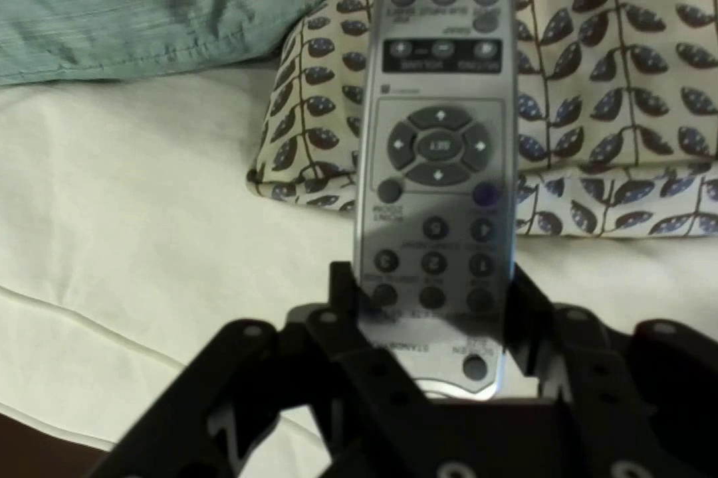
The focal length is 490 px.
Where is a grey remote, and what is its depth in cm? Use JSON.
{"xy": [435, 241], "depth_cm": 15.0}
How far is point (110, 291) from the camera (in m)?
0.319
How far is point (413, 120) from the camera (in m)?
0.152
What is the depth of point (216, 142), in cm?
30.3
